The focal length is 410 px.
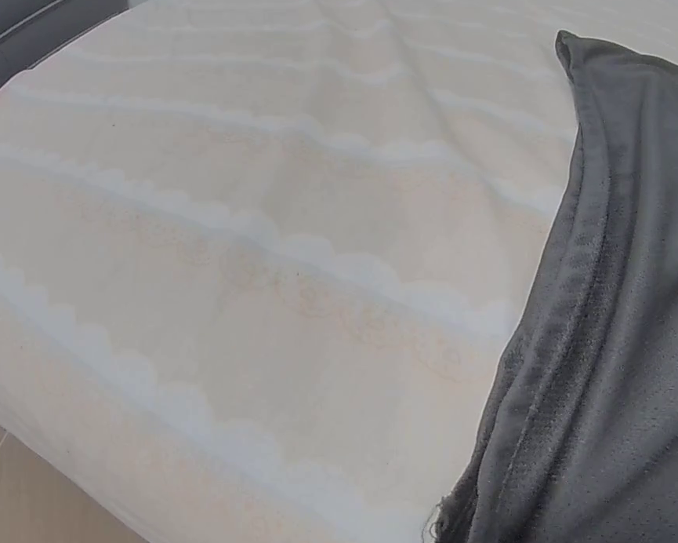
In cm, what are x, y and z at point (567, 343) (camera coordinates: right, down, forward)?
(7.2, 2.0, 11.5)

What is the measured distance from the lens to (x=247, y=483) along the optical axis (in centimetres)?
11.7

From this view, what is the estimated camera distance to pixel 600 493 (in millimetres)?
87

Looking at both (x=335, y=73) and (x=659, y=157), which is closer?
(x=659, y=157)

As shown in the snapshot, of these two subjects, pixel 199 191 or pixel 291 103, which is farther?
pixel 291 103

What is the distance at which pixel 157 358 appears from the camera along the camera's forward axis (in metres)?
0.15

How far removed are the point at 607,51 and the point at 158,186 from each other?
0.33 m

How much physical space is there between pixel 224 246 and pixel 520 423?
13.7 cm

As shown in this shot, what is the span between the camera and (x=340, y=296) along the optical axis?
153 mm

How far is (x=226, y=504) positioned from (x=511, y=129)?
22.8 cm

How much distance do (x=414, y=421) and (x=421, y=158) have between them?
0.435ft

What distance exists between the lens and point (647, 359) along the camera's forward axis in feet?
0.36

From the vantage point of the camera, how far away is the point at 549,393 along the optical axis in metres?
0.11

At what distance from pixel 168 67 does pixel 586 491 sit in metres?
0.41

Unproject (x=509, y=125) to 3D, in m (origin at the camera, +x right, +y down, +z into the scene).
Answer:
(0.092, -0.087, 0.221)

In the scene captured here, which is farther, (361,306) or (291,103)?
(291,103)

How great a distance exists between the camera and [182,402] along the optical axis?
13.7 centimetres

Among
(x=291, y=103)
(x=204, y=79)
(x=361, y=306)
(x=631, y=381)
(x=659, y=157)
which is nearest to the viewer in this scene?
(x=631, y=381)

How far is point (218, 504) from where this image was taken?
0.12m

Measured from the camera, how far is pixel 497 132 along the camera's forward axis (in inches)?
8.55

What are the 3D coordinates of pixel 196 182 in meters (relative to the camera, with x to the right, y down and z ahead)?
(-0.073, -0.047, 0.216)

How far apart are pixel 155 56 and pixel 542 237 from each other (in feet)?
1.27

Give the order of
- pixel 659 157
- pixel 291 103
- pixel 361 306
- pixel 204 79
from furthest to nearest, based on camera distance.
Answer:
1. pixel 204 79
2. pixel 291 103
3. pixel 659 157
4. pixel 361 306
